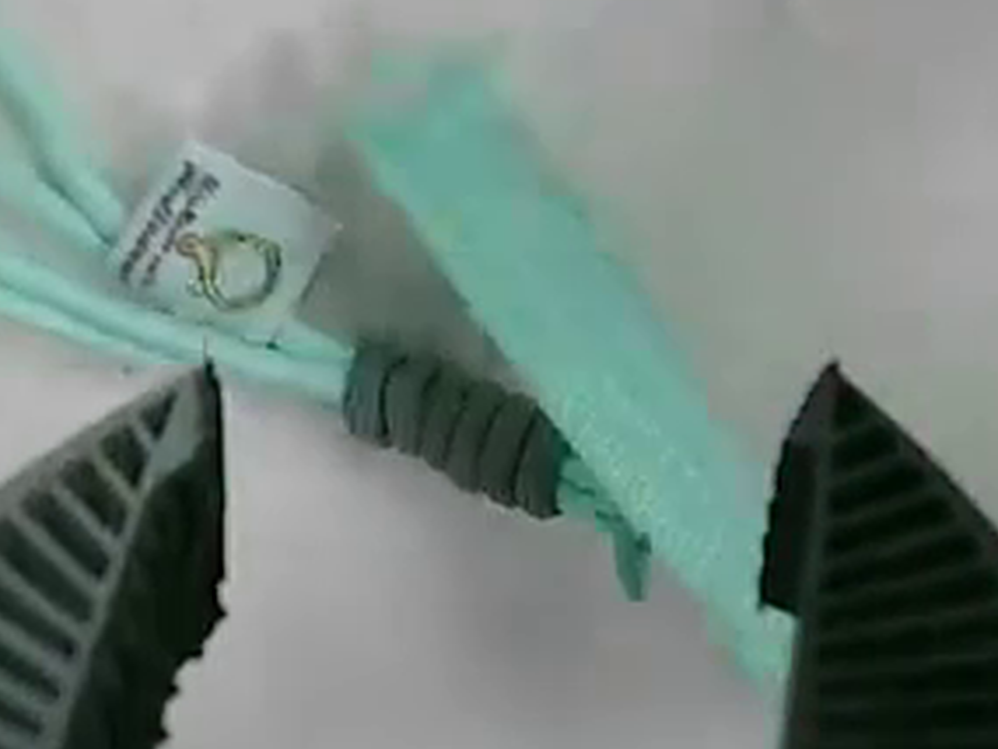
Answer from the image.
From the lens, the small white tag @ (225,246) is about 10 inches away.
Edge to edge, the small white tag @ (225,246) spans 1 inch.
